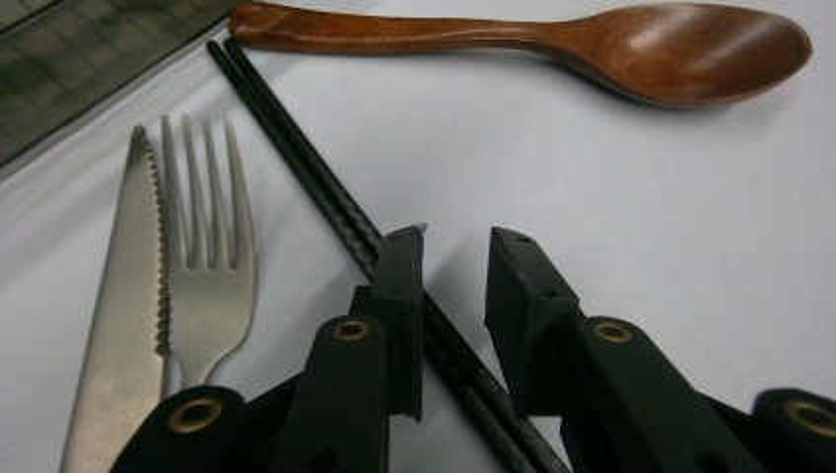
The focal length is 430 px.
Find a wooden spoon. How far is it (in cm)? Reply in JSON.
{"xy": [683, 54], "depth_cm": 14.3}
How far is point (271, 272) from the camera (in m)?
0.126
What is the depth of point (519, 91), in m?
0.149
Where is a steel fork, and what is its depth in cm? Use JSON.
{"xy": [209, 265], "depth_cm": 12.4}
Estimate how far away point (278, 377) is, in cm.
11.6
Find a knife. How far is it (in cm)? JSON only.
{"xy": [123, 373], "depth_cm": 10.9}
